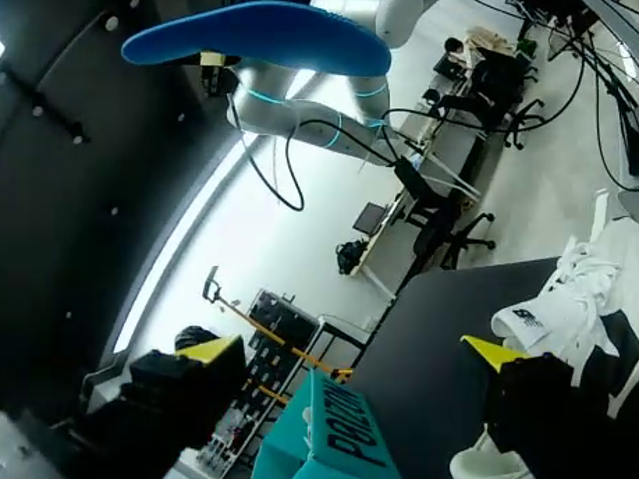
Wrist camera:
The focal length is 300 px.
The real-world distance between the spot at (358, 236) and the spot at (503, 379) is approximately 3.27 m.
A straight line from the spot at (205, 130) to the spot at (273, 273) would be 1.93 m long.
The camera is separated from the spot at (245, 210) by 3.35 m.
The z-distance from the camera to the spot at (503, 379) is 0.06 m.
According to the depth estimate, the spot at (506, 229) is 1.92 m from the camera.
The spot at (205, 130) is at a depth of 3.24 m.
